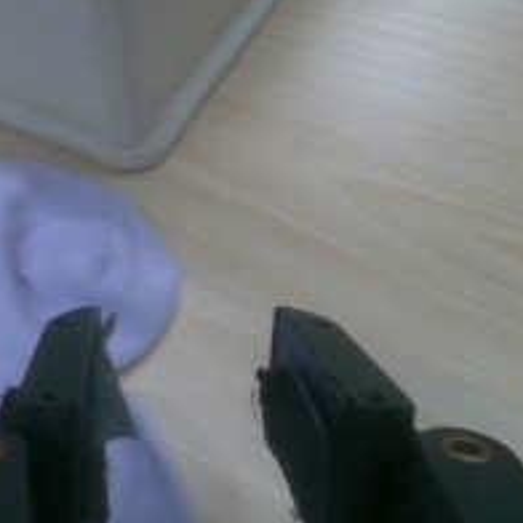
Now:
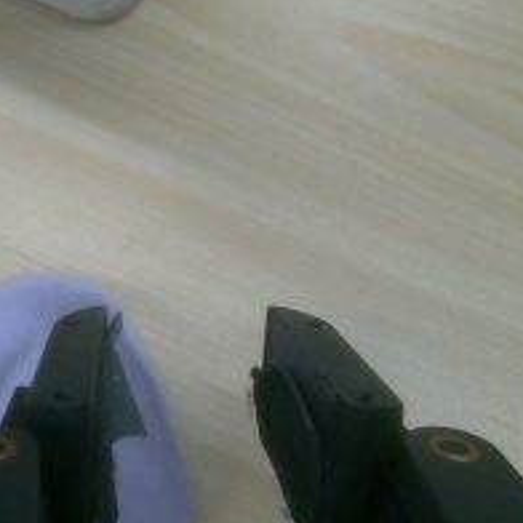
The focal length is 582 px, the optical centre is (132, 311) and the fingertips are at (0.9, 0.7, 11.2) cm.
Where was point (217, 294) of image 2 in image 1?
[230, 405]
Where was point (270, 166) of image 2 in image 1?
[279, 295]
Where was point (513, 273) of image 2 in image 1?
[497, 394]
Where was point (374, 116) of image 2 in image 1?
[369, 254]
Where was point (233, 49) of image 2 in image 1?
[247, 196]
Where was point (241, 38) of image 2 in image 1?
[254, 188]
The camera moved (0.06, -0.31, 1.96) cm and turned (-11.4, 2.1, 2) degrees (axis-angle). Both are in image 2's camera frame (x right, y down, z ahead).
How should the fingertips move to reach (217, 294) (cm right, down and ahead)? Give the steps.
Same point in image 1: (230, 405)
Lens distortion: small
Corrected for the turn = (230, 405) rotated by (11.4, -2.1, -2) degrees = (208, 285)
Shift in x = 208 - 217 = -9 px, too small to triangulate
Depth ~ 14.1 cm
Right of the camera = (x - centre x) * depth / focal length = (217 - 132) * 14.1 / 582 = 2.1 cm
Down from the camera = (y - centre y) * depth / focal length = (294 - 311) * 14.1 / 582 = -0.4 cm
From the fingertips = (right, down, depth) - fingertips = (2.1, -0.4, 14.1) - (0.9, 0.7, 11.2) = (1.2, -1.1, 2.9) cm
If I closed now, would that point be between the fingertips? no
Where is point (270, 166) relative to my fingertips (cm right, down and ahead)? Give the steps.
Same point in image 1: (279, 295)
Lens distortion: small, but the parallax is too slight for a reliable depth
Depth ~ 14.9 cm
Right of the camera = (x - centre x) * depth / focal length = (270 - 132) * 14.9 / 582 = 3.5 cm
Down from the camera = (y - centre y) * depth / focal length = (166 - 311) * 14.9 / 582 = -3.7 cm
From the fingertips = (right, down, depth) - fingertips = (3.5, -3.7, 14.9) - (0.9, 0.7, 11.2) = (2.6, -4.4, 3.7) cm
If I closed now, would that point be between the fingertips? no
